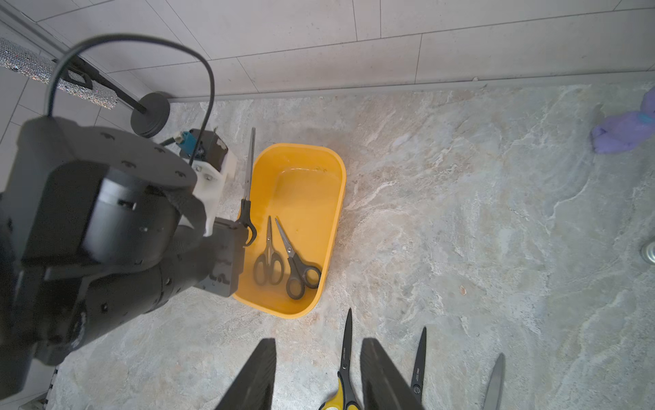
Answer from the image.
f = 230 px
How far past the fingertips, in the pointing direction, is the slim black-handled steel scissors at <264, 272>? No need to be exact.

About 272 mm

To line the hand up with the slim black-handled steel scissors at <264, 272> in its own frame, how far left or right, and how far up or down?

Left 99 mm, down 186 mm

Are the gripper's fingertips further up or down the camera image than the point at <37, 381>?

Up

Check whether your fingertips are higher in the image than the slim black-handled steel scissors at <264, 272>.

No

